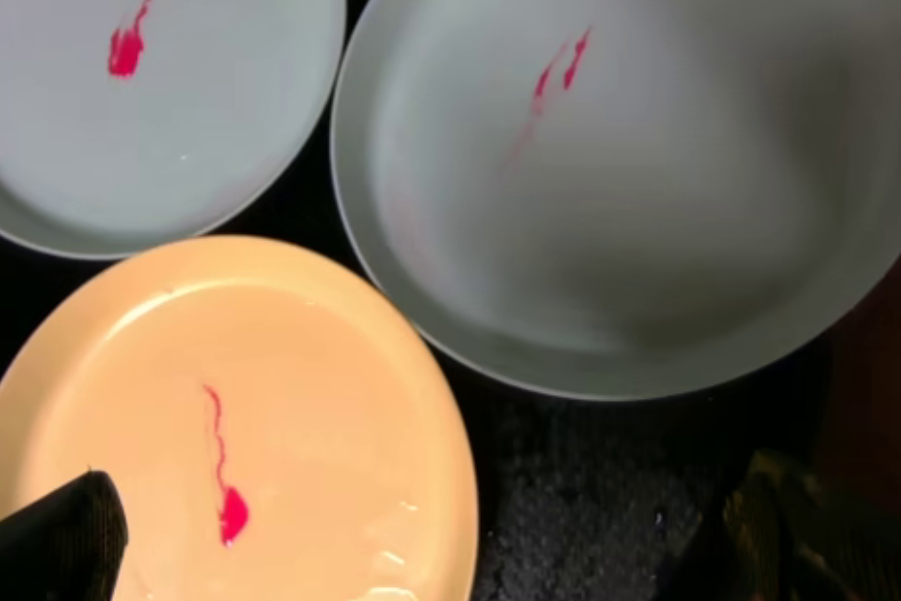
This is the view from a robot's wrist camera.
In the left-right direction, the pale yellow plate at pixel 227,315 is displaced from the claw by seventy millimetres left.
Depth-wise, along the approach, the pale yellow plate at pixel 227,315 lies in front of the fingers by one hundred thirty-seven millimetres.
